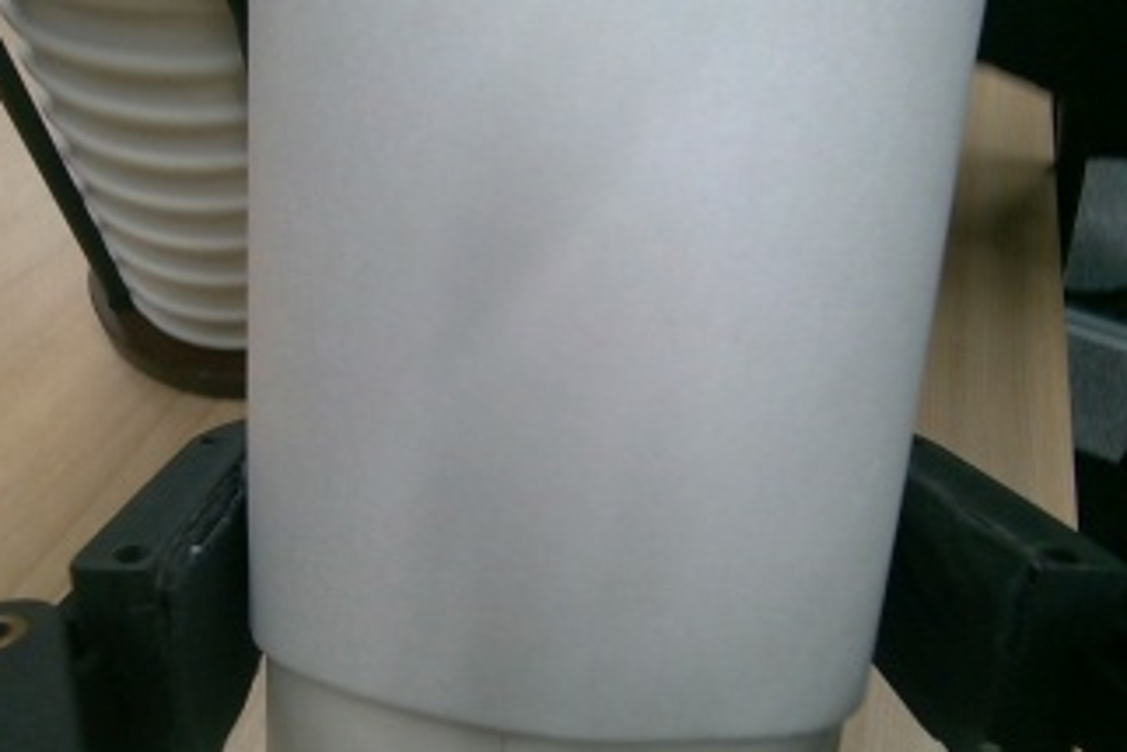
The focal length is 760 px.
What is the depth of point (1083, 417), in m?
0.994
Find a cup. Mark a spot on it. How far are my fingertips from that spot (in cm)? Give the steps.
Where the fingertips would meet: pixel (534, 470), depth ≈ 11.4 cm
Cup: pixel (603, 351), depth ≈ 5.6 cm
Forward = object depth − fingertip depth = 5.6 − 11.4 = -5.8 cm
Right of the fingertips ≈ 0.0 cm
Down from the fingertips ≈ -1.3 cm
Total distance = √(forward² + right² + down²) = √((-5.8)² + 0.0² + (-1.3)²) = 5.9 cm
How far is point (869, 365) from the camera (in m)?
0.062
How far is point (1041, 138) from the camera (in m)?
0.335
